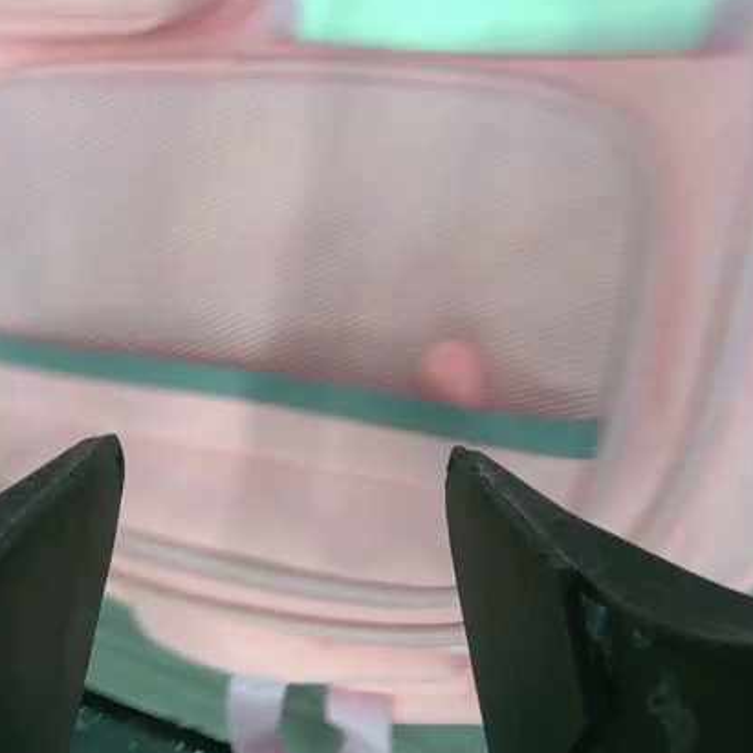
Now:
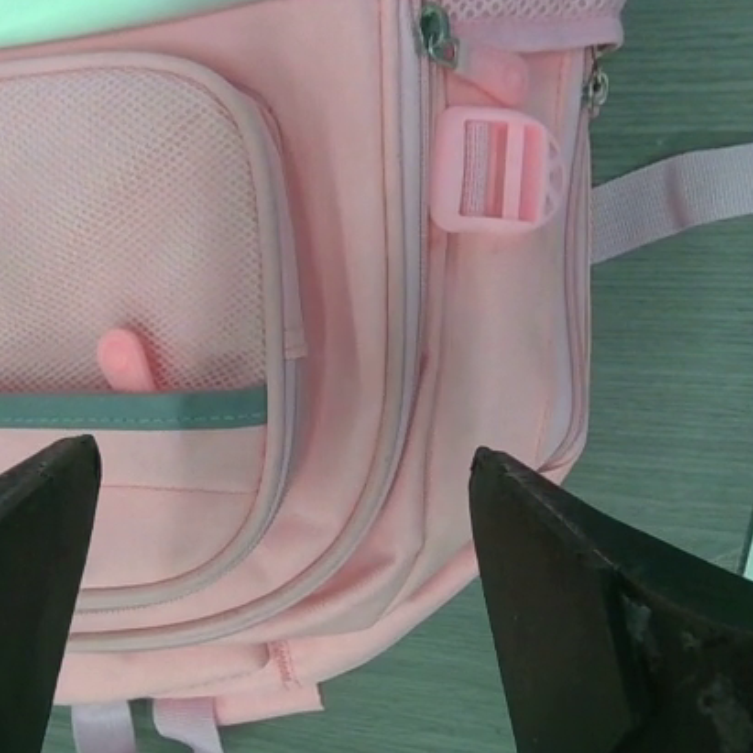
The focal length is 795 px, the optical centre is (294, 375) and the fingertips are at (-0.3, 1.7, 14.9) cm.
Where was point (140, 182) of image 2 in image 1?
[507, 206]
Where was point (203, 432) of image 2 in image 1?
[522, 454]
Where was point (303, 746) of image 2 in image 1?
out of view
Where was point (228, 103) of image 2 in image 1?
[616, 149]
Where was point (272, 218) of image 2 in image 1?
[643, 268]
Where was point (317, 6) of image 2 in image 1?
[716, 70]
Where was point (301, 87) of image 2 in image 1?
[682, 144]
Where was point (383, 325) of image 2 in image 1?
[698, 383]
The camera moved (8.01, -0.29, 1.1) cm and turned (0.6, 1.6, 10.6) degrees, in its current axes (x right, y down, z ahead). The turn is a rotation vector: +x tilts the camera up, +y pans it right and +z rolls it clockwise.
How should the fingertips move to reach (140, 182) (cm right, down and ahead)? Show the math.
In image 1: (507, 206)
Lens distortion: small
With the camera's turn undone = (507, 206) rotated by (-0.6, -1.6, -10.6) degrees = (449, 182)
Disparity in x = 449 - 140 = 309 px
Pixels from centre = 449 - 294 = 155 px
Depth = (focal length × move right - pixels from centre × move ahead) / disparity = (795 × 8.01 - 155 × 1.1) / 309 = (6367.95 - 170.5) / 309 = 6197.45 / 309 = 20.1 cm
Right of the camera = (x - centre x) × depth / focal length = (140 - 294) × 20.1 / 795 = -3.9 cm
Down from the camera = (y - centre y) × depth / focal length = (182 - 375) × 20.1 / 795 = -4.9 cm
From the fingertips = (right, down, depth) - fingertips = (-3.9, -4.9, 20.1) - (-0.3, 1.7, 14.9) = (-3.6, -6.6, 5.2) cm
Between the fingers? no
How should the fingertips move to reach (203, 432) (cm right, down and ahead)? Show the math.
In image 1: (522, 454)
Lens distortion: small
With the camera's turn undone = (522, 454) rotated by (-0.6, -1.6, -10.6) degrees = (510, 421)
Disparity in x = 510 - 203 = 307 px
Pixels from centre = 510 - 294 = 216 px
Depth = (focal length × move right - pixels from centre × move ahead) / disparity = (795 × 8.01 - 216 × 1.1) / 307 = (6367.95 - 237.6) / 307 = 6130.35 / 307 = 20.0 cm
Right of the camera = (x - centre x) × depth / focal length = (203 - 294) × 20.0 / 795 = -2.3 cm
Down from the camera = (y - centre y) × depth / focal length = (432 - 375) × 20.0 / 795 = 1.4 cm
From the fingertips = (right, down, depth) - fingertips = (-2.3, 1.4, 20.0) - (-0.3, 1.7, 14.9) = (-2.0, -0.3, 5.1) cm
Between the fingers? no
